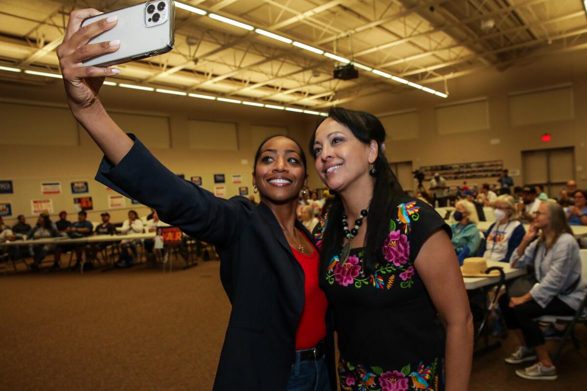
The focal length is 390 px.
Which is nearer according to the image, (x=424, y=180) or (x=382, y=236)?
(x=382, y=236)

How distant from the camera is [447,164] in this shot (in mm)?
16703

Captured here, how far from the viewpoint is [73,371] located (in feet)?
11.9

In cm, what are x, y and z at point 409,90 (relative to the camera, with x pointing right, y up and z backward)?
(518, 470, -1750)

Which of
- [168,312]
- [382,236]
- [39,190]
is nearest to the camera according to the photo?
[382,236]

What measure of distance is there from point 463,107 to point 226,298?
47.0 feet

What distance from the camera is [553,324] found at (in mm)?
3764

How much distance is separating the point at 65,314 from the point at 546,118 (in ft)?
53.5

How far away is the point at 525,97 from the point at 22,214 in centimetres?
1819

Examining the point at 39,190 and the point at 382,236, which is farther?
the point at 39,190

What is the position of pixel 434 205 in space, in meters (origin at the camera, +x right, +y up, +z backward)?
(4.31, -0.31, -11.93)

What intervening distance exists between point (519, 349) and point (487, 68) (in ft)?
48.5

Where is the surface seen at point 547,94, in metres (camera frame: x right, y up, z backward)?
(9.50, 3.79, -14.61)

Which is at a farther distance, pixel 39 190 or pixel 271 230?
pixel 39 190

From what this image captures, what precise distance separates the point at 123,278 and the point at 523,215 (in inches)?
309

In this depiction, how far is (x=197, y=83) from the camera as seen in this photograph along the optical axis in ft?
45.2

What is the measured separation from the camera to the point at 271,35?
8.43 m

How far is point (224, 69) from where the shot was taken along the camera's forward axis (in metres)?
14.0

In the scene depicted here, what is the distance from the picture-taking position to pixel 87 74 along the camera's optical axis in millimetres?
834

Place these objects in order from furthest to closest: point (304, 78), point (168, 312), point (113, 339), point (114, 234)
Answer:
point (304, 78) → point (114, 234) → point (168, 312) → point (113, 339)

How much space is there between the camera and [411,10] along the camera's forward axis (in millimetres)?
8664

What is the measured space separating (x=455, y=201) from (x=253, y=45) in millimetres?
7796

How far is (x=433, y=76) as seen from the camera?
1675 cm
